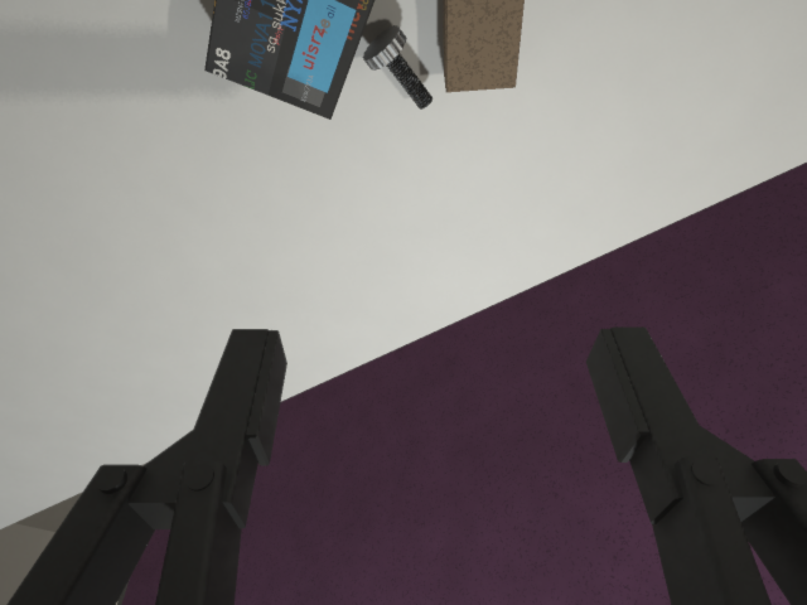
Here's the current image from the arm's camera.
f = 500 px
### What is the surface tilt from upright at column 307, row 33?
90 deg.

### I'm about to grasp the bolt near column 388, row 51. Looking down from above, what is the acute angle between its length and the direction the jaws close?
53 deg.

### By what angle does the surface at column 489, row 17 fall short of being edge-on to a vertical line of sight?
90 deg.

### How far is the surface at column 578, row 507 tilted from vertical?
0 deg.

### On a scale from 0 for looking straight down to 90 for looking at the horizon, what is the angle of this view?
50 deg.

